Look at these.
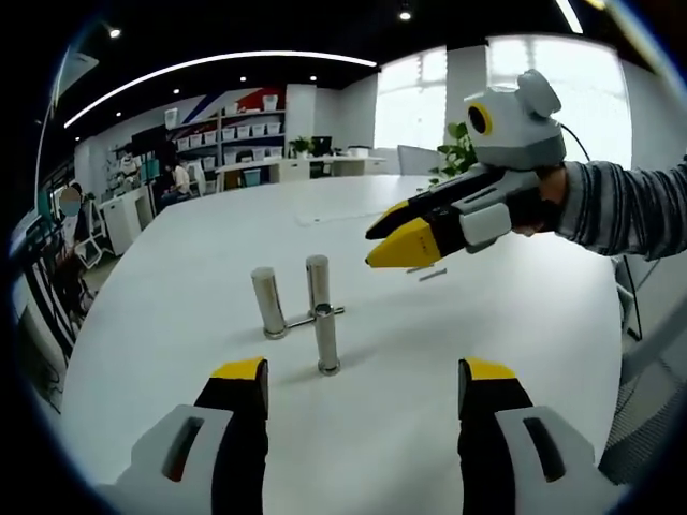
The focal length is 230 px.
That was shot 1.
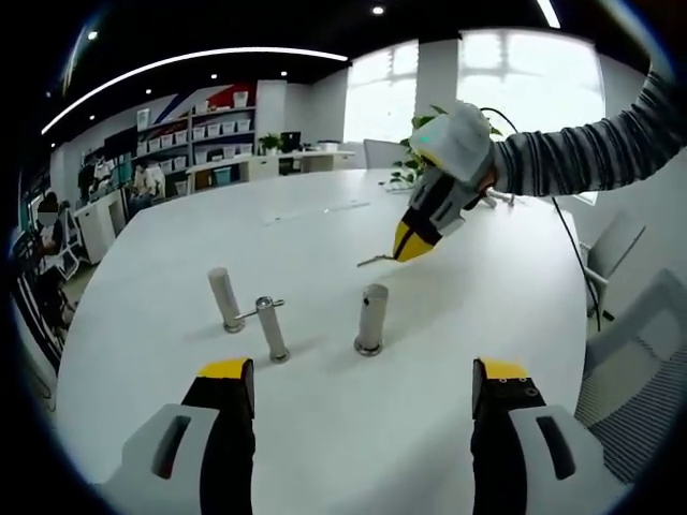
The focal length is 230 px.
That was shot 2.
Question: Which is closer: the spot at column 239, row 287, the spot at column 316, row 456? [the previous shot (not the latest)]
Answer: The spot at column 316, row 456.

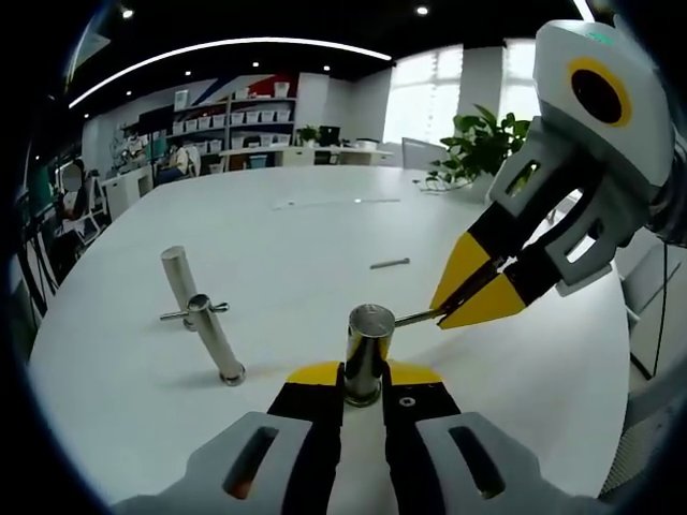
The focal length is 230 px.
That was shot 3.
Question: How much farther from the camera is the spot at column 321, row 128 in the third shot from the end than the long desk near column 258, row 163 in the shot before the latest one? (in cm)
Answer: 229.3 centimetres.

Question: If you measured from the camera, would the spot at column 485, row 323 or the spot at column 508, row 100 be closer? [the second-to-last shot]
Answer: The spot at column 485, row 323.

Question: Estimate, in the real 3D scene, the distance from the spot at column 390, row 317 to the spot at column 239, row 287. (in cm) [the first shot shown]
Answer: Approx. 18.8 centimetres.

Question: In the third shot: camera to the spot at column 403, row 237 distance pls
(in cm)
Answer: Approx. 33.2 centimetres.

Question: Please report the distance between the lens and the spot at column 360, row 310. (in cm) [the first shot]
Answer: Approx. 23.3 centimetres.

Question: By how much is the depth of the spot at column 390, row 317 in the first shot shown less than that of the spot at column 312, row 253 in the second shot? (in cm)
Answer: 12.1 centimetres.

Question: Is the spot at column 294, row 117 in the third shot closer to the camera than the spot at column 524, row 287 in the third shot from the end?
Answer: No.

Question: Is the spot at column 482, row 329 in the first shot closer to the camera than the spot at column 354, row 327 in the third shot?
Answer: No.

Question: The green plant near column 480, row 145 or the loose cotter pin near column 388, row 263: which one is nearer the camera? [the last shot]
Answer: The loose cotter pin.

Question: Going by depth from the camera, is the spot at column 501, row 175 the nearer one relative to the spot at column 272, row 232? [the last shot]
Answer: Yes.

